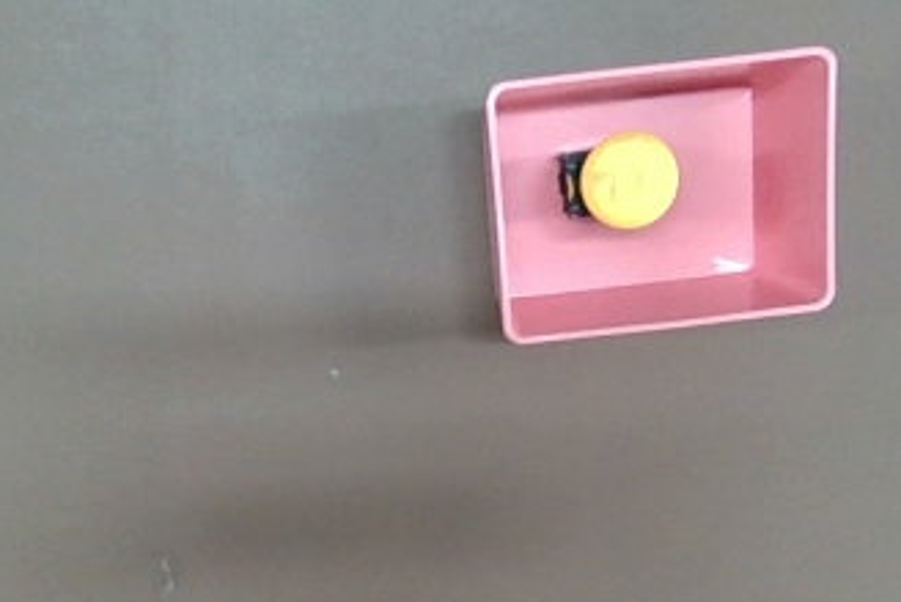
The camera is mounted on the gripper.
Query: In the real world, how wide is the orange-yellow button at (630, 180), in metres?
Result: around 0.038 metres
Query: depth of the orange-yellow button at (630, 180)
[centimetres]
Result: around 42.7 centimetres
